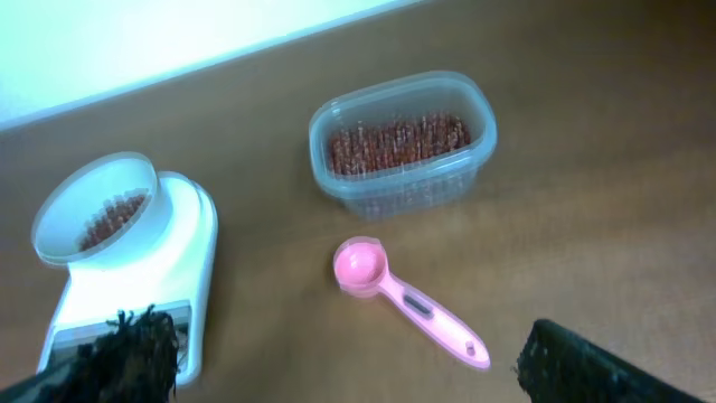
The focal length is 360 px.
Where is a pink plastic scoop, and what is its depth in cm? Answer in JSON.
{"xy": [364, 275], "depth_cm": 32.3}
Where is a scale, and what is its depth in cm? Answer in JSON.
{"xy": [142, 272], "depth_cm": 34.0}
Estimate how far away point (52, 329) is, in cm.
34.3
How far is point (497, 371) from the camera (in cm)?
26.2
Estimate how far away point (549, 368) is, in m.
0.084
